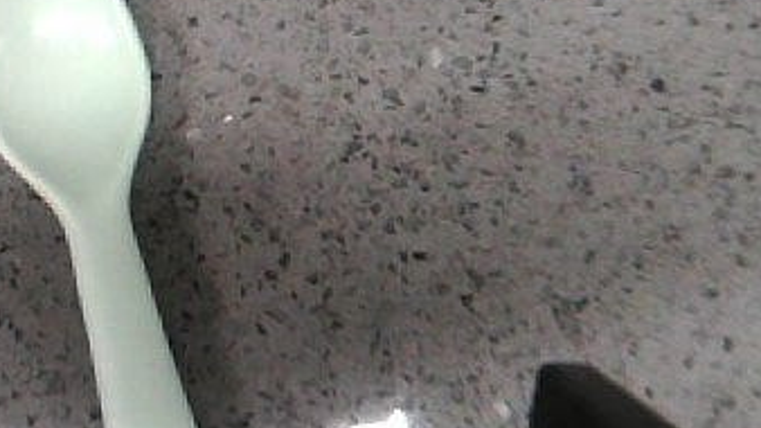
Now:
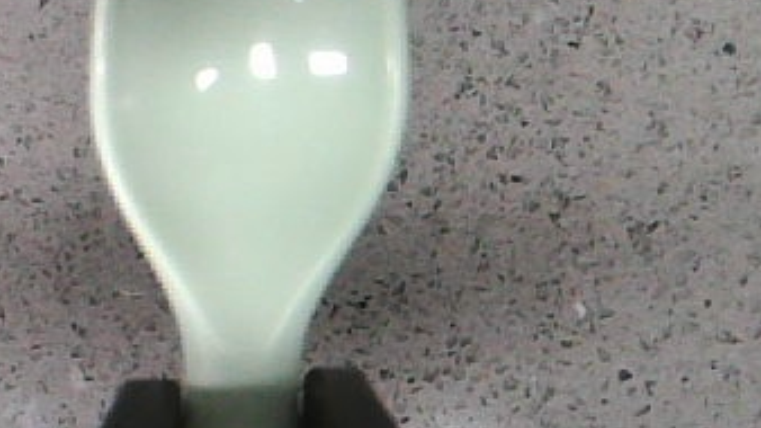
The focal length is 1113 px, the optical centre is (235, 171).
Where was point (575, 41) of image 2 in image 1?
[478, 84]
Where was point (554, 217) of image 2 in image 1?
[465, 298]
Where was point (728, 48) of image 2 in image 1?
[655, 84]
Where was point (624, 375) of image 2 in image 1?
out of view
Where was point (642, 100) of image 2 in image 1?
[560, 151]
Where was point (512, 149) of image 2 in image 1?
[411, 219]
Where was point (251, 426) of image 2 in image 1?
moved
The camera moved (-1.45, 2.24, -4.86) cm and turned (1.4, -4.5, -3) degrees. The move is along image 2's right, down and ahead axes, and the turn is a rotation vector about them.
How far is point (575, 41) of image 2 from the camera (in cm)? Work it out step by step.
Match in image 1: (478, 84)
Lens distortion: small
Corrected for the turn = (478, 84) rotated by (-1.4, 4.5, 3) degrees = (575, 125)
Disparity in y = 125 - 41 = 84 px
Pixels from centre = 125 - 171 = -46 px
Depth = (focal length * move down - pixels from centre * move ahead) / disparity = (1113 * 2.24 - (-46) * (-4.86)) / 84 = (2493.12 - 223.56) / 84 = 2269.56 / 84 = 27.0 cm
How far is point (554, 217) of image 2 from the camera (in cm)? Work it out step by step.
Match in image 1: (465, 298)
Lens distortion: small
Corrected for the turn = (465, 298) rotated by (-1.4, 4.5, 3) degrees = (551, 343)
Disparity in y = 343 - 217 = 126 px
Pixels from centre = 343 - 171 = 172 px
Depth = (focal length * move down - pixels from centre * move ahead) / disparity = (1113 * 2.24 - 172 * (-4.86)) / 126 = (2493.12 - (-835.92)) / 126 = 3329.04 / 126 = 26.4 cm
